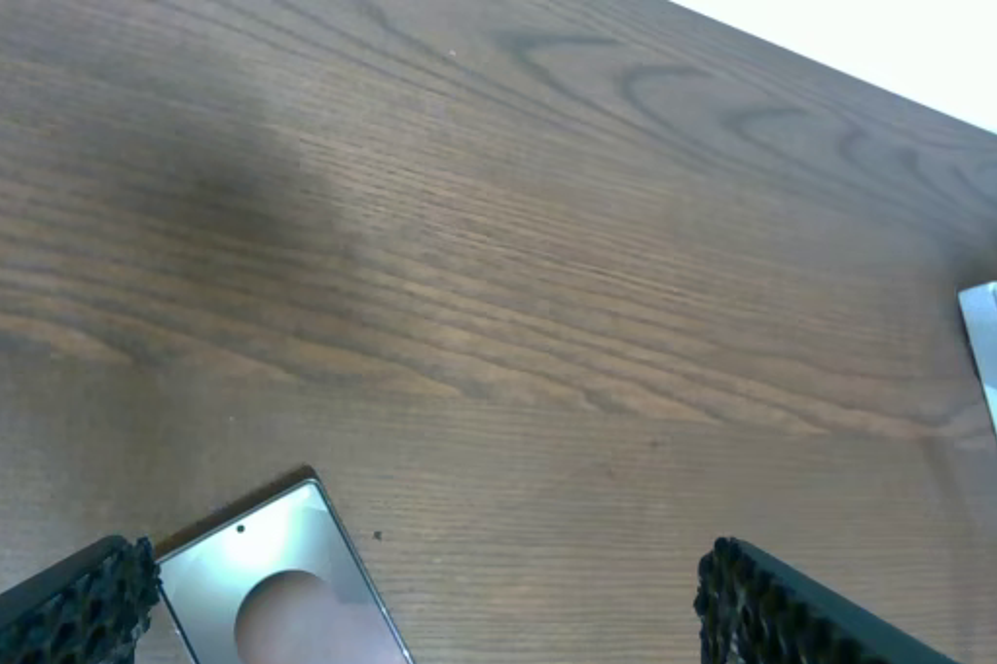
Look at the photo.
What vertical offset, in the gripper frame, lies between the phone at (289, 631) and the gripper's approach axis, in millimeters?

down 150 mm

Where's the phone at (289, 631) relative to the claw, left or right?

left

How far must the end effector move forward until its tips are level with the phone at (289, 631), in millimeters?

115 mm

